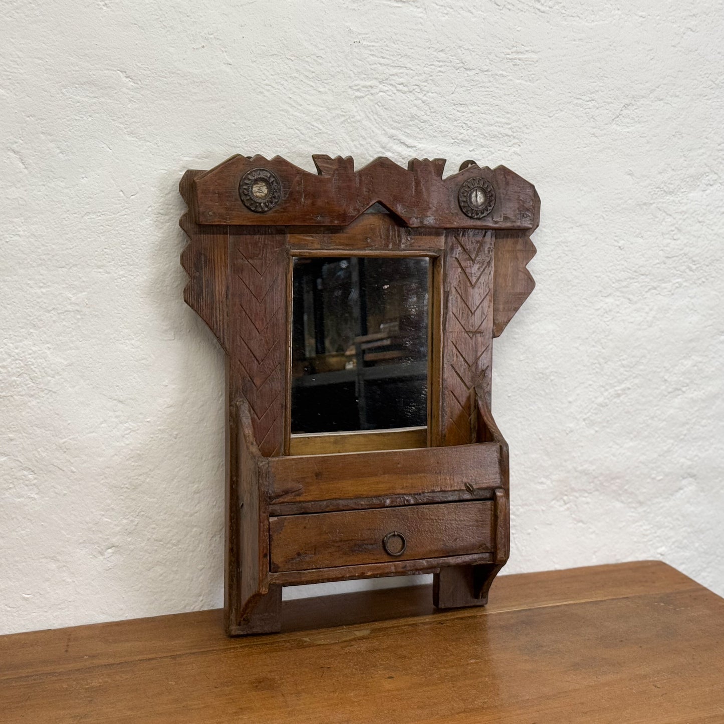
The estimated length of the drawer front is 0.26 metres.
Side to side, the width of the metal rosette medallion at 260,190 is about 0.05 metres.
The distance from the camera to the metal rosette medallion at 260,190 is 1.51 metres.
